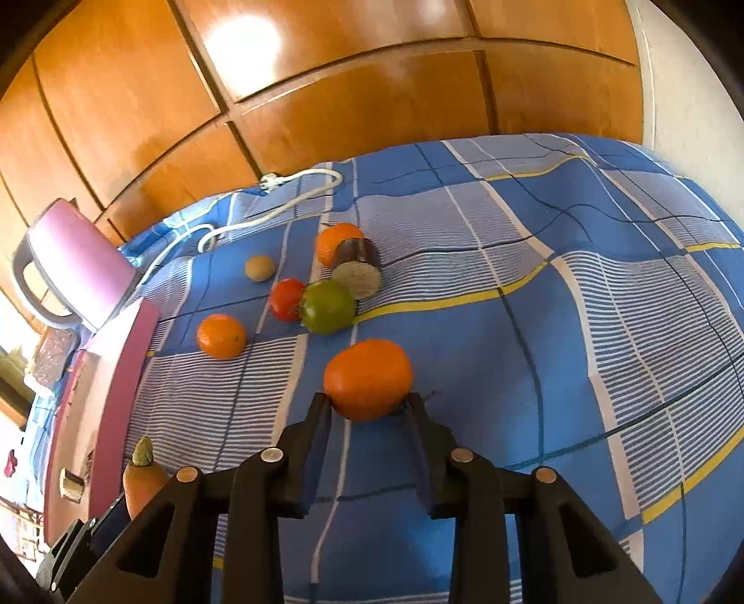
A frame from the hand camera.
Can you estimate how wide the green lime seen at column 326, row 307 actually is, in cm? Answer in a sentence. The green lime seen at column 326, row 307 has a width of 3.3 cm.
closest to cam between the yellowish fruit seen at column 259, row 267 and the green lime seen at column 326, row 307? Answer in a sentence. Comparing how far the yellowish fruit seen at column 259, row 267 and the green lime seen at column 326, row 307 are from the camera, the nearer is the green lime.
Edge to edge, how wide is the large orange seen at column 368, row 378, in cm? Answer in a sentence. In reality, the large orange seen at column 368, row 378 is 3.6 cm wide.
